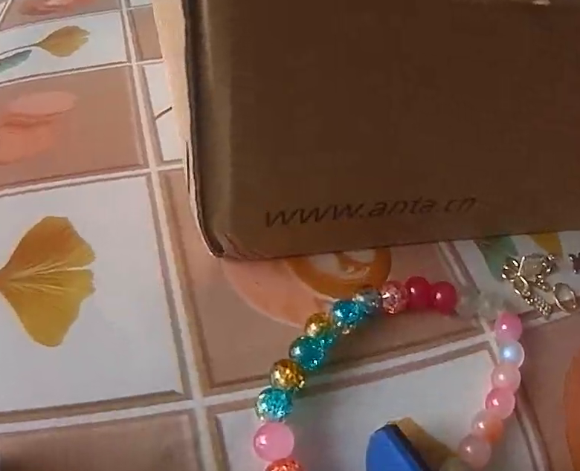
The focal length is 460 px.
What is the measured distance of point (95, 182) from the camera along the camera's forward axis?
16.8 centimetres

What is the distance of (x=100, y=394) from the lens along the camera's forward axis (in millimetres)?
113

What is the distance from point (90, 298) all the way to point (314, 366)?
0.07 metres

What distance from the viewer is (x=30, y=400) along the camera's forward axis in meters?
0.11

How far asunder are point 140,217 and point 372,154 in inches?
3.33

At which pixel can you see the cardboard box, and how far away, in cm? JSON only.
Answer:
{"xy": [421, 70], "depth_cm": 10.7}

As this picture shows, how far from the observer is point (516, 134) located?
133mm

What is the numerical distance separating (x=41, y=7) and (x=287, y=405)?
354mm

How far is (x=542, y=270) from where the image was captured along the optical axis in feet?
0.56

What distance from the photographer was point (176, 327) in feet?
0.43

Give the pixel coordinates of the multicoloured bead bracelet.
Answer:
(332, 363)

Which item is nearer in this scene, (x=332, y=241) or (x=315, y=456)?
(x=315, y=456)

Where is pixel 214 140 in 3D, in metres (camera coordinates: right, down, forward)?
(-0.018, -0.024, 0.111)

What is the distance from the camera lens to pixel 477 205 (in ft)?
0.52

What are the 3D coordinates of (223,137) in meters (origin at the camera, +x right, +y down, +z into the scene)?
(-0.016, -0.024, 0.111)

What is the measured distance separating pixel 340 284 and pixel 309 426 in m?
0.05

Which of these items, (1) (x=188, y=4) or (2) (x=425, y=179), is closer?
(1) (x=188, y=4)

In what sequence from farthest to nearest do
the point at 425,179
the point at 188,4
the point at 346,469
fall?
the point at 425,179
the point at 346,469
the point at 188,4

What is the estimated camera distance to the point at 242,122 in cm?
10.8
